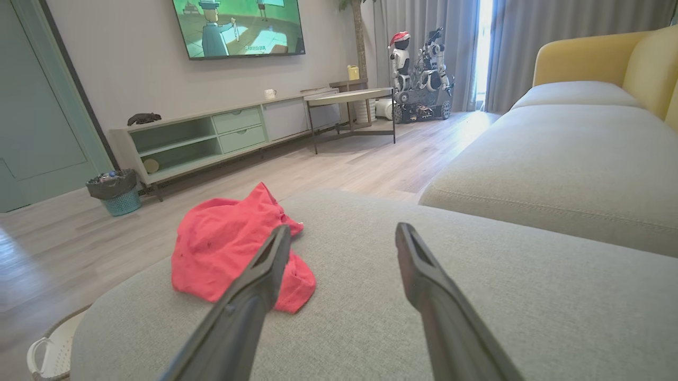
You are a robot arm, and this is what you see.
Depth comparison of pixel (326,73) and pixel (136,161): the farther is pixel (326,73).
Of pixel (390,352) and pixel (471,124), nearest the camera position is pixel (390,352).
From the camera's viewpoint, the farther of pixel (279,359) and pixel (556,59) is pixel (556,59).
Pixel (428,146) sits 7.0 feet from the camera.
